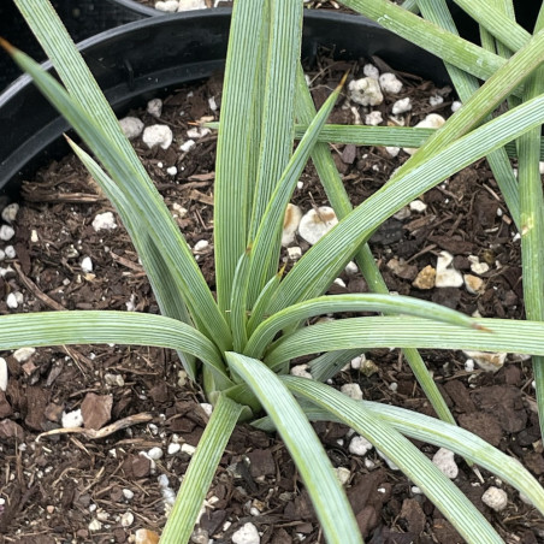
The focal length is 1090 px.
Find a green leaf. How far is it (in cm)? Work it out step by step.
Position in the image: (350, 306)
Edges: (252, 335), (471, 318)
Apparent size = √((471 − 252)² + (335 − 318)²) = 220 px
Actual size ≈ 6.3 cm
Depth = focal length × actual size ÷ apparent size = 1090 × 6.3 ÷ 220 = 31.2 cm
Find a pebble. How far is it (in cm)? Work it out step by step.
Position in the image: (488, 360)
Edges: (463, 353), (503, 362)
Apparent size = √((503 − 463)² + (362 − 353)²) = 41 px
Actual size ≈ 1.7 cm
Depth = focal length × actual size ÷ apparent size = 1090 × 1.7 ÷ 41 = 45.2 cm
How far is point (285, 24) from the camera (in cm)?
34.4
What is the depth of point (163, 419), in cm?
42.3
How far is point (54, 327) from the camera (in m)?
0.31
